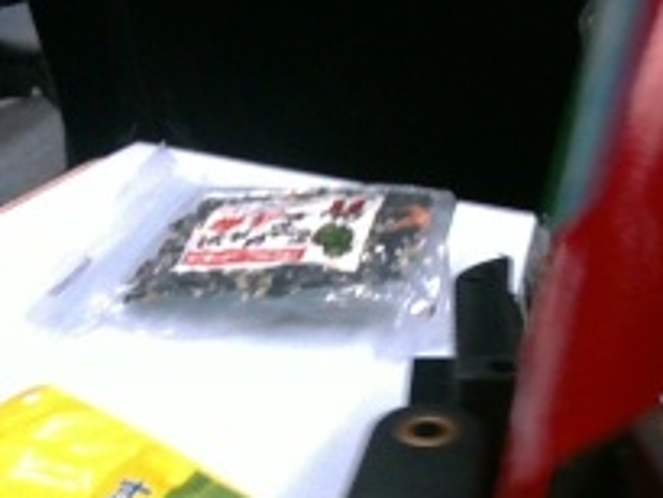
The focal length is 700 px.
<question>depth of the spot at column 215, row 82</question>
<answer>~957 mm</answer>
<question>depth of the spot at column 402, row 389</question>
<answer>~368 mm</answer>
<question>depth of the spot at column 134, row 493</question>
<answer>~308 mm</answer>
<question>depth of the spot at column 405, row 321</question>
<answer>~396 mm</answer>
<question>depth of the spot at column 4, row 367</question>
<answer>~412 mm</answer>
<question>depth of the spot at column 299, row 467</question>
<answer>~331 mm</answer>
<question>The spot at column 85, row 215 is less than 1100 mm from camera, true?</question>
<answer>yes</answer>
